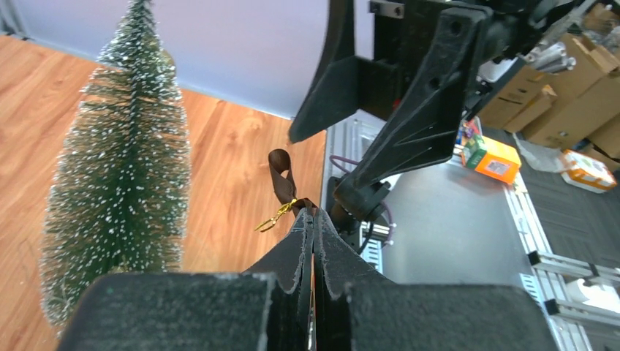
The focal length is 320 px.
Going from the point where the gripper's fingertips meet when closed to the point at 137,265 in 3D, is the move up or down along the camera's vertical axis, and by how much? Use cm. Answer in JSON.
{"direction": "down", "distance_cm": 5.1}

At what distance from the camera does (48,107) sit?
57.7 cm

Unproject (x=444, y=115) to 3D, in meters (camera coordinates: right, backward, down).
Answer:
(0.088, -0.214, -0.043)

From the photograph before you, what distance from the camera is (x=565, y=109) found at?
7.785 feet

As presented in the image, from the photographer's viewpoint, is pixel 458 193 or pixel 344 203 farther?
pixel 458 193

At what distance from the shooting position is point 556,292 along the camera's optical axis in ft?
2.261

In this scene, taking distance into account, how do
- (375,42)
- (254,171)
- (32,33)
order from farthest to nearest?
(32,33) > (254,171) > (375,42)

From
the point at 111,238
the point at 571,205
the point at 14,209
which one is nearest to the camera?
the point at 111,238

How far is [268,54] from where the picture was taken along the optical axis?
2.258 feet

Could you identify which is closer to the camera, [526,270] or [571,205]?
[526,270]

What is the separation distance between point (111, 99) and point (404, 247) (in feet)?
1.850

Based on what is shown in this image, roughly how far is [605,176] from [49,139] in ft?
11.030

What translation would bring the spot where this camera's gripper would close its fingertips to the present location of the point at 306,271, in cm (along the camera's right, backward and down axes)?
(-0.1, 6.8, 0.7)

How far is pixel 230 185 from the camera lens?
0.601 m

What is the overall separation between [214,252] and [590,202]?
115.95 inches

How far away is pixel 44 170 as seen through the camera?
0.509 metres

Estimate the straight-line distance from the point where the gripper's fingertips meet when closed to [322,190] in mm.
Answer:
513

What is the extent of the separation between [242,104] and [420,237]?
517mm

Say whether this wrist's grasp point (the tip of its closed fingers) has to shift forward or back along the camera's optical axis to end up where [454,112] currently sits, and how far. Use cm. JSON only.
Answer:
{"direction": "forward", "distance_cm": 6.0}

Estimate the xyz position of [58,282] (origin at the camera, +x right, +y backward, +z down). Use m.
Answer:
(-0.211, -0.256, 0.085)

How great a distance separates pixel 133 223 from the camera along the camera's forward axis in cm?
23.7

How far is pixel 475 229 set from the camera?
0.725 m

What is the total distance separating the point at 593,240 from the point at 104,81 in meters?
2.844

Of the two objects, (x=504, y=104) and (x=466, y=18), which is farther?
(x=504, y=104)

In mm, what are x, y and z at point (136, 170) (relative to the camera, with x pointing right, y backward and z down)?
(-131, -229, -6)

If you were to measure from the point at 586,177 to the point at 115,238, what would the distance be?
3.157 meters

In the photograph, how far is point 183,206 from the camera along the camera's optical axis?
0.268m
